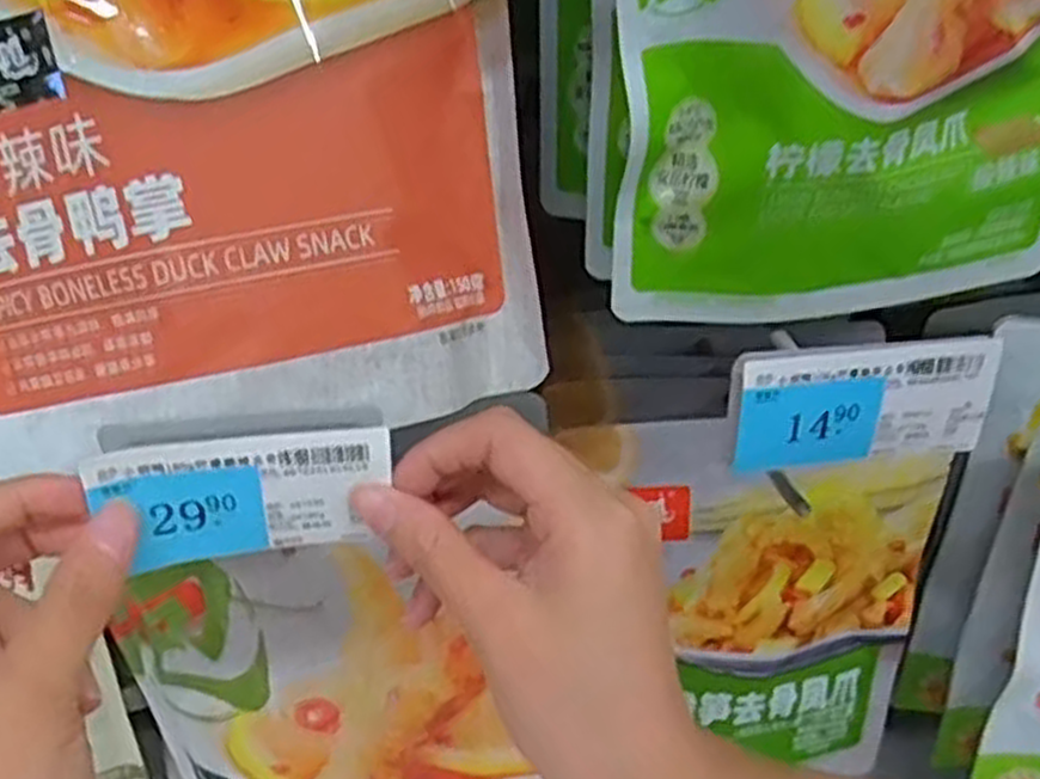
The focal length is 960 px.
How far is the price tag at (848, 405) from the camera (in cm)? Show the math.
Edge pixels: (727, 413), (993, 393)
Real size ≈ 8.0 cm
Size in pixels = √((993 - 727)² + (413 - 393)²) = 267 px
Distance = focal length × real size / size in pixels = 960 × 8.0 / 267 = 28.8 cm
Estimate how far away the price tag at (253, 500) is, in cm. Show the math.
Edge pixels: (89, 510), (392, 461)
Real size ≈ 8.4 cm
Size in pixels = √((392 - 89)² + (510 - 461)²) = 307 px
Distance = focal length × real size / size in pixels = 960 × 8.4 / 307 = 26.3 cm
